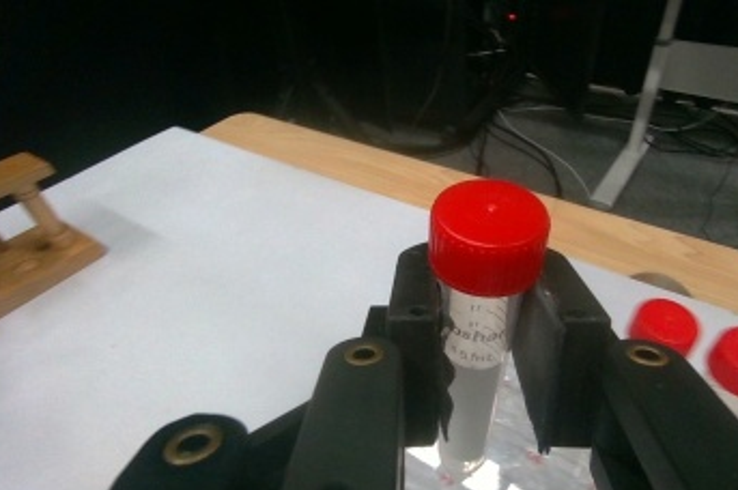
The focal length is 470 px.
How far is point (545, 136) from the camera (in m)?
1.782
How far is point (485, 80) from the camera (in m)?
1.739
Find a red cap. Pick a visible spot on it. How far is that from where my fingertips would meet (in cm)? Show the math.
Where the fingertips would meet: at (468, 284), depth ≈ 11.2 cm
Red cap: at (487, 218), depth ≈ 7.1 cm
Forward = object depth − fingertip depth = 7.1 − 11.2 = -4.1 cm
Right of the fingertips ≈ 0.0 cm
Down from the fingertips ≈ -1.2 cm
Distance = √(forward² + right² + down²) = √((-4.1)² + 0.0² + (-1.2)²) = 4.3 cm
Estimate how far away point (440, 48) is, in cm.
142.5
